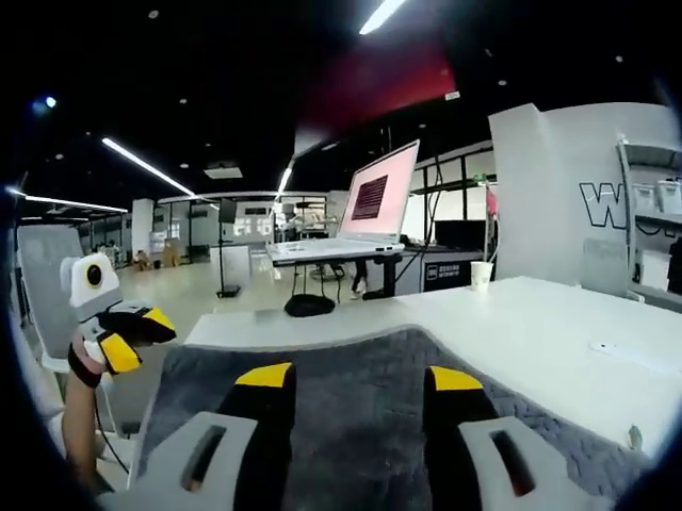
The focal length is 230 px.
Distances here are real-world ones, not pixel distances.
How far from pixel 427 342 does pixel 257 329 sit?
0.877ft

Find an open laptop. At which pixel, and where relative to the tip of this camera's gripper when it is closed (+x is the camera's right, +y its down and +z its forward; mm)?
(362,213), offset (10, -201, 478)

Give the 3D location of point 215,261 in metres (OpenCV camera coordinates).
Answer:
(-2.247, -0.085, 3.134)

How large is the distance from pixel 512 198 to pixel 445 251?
3.514ft

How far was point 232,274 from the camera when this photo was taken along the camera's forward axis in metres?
3.300

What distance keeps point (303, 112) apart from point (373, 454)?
36.19 inches

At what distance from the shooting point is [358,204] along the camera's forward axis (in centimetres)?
65.0

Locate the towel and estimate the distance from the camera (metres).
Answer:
[352, 410], 0.168 metres

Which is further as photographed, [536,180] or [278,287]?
[278,287]

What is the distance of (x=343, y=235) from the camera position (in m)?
0.690

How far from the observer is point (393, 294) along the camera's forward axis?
644 millimetres

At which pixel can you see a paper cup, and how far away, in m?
(482, 275), 0.584 m

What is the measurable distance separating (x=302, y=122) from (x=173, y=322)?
258.5 centimetres

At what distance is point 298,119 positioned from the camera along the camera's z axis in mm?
691

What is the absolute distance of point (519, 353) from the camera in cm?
23.6

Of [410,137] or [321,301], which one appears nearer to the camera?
[321,301]

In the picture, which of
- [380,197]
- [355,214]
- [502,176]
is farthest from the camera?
[502,176]

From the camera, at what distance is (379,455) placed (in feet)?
0.386

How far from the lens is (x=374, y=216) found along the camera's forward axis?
0.545 meters

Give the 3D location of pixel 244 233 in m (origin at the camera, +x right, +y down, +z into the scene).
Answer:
(-3.210, -0.957, 5.936)
